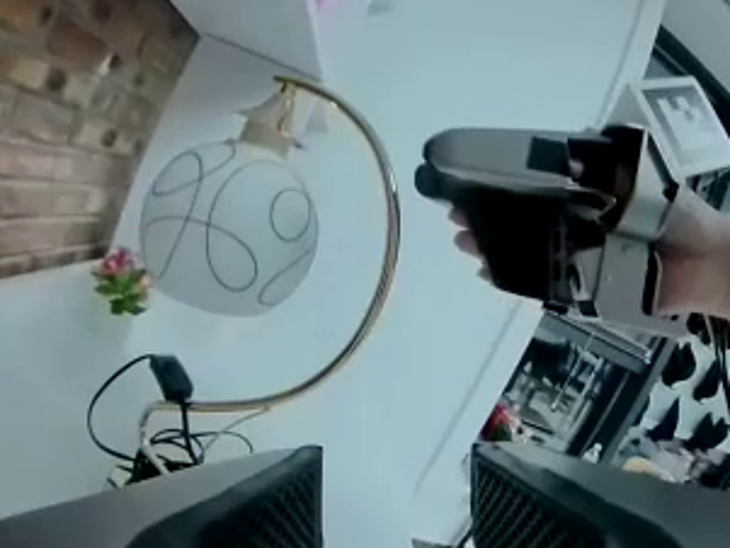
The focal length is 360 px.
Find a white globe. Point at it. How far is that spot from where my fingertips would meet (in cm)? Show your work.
Where the fingertips would meet: at (420, 434), depth ≈ 11.0 cm
White globe: at (229, 219), depth ≈ 20.6 cm
Ahead = object depth − fingertip depth = 20.6 − 11.0 = 9.6 cm
Right of the fingertips ≈ -10.8 cm
Down from the fingertips ≈ -8.2 cm
Distance = √(ahead² + right² + down²) = √(9.6² + (-10.8)² + (-8.2)²) = 16.6 cm
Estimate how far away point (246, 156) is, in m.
0.224
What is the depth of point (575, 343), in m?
1.489
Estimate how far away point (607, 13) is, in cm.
103.4
